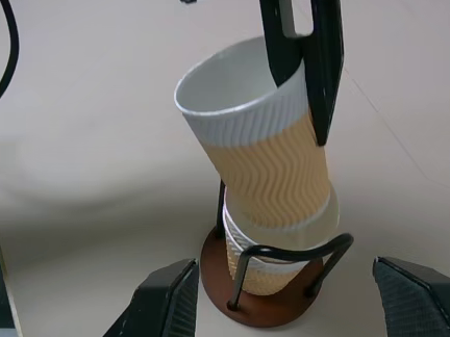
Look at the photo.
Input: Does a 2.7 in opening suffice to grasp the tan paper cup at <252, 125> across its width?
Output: Yes.
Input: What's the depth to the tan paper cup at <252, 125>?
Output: 6.7 in, roughly.
